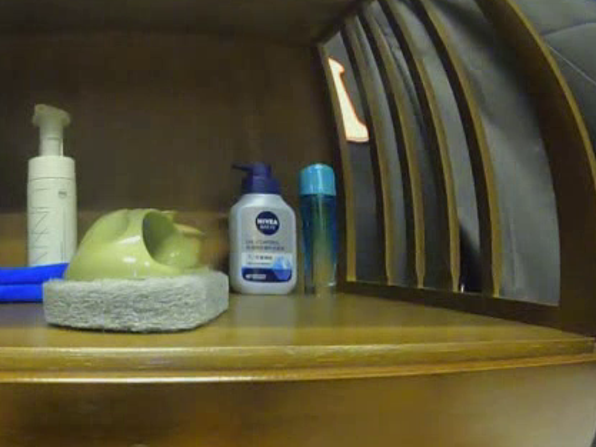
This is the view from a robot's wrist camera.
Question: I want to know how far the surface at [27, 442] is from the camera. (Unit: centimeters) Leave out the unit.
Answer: 10.2

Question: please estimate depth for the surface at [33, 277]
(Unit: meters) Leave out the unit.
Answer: 0.322

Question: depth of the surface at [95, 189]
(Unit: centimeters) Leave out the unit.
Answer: 50.7

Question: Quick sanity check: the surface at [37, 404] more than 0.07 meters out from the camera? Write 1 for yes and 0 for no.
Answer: 1

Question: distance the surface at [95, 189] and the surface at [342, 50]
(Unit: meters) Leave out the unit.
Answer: 0.376

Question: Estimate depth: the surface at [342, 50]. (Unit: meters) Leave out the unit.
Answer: 0.568

